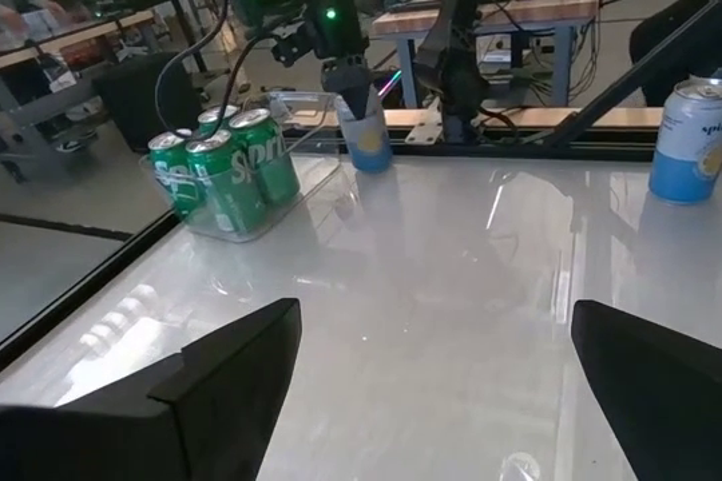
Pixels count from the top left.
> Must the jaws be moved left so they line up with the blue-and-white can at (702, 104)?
no
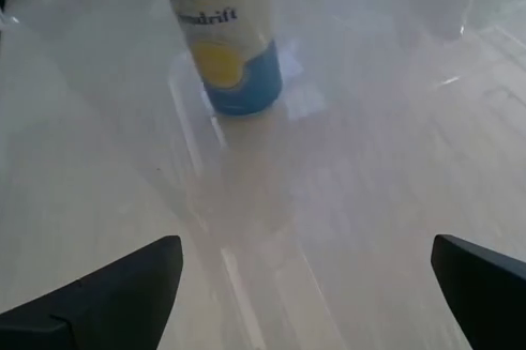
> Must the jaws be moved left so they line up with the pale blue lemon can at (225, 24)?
yes
